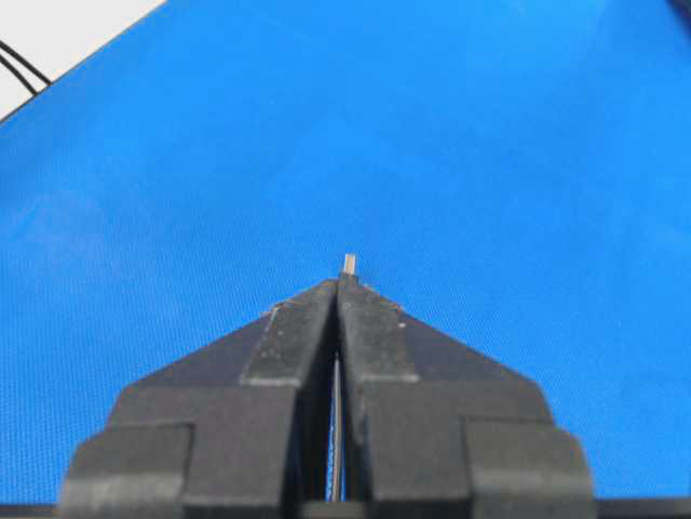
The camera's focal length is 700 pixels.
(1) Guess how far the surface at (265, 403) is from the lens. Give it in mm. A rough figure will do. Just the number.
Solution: 88
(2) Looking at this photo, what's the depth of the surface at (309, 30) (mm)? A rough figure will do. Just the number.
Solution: 381
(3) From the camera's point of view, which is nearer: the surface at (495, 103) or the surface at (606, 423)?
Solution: surface at (606, 423)
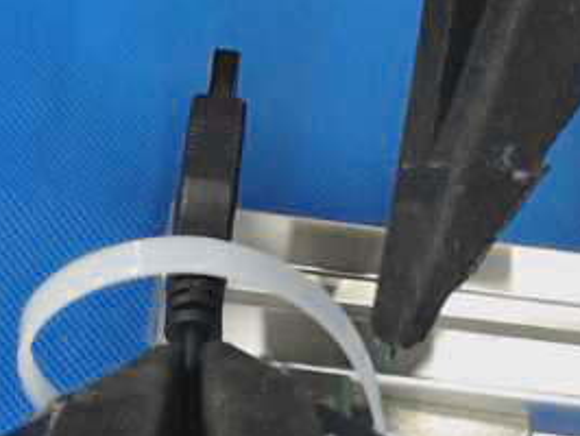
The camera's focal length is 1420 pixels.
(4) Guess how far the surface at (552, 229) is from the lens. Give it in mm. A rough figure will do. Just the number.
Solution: 276
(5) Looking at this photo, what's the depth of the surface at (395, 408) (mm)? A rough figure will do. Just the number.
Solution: 214
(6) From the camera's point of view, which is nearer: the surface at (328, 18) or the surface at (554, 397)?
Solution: surface at (554, 397)
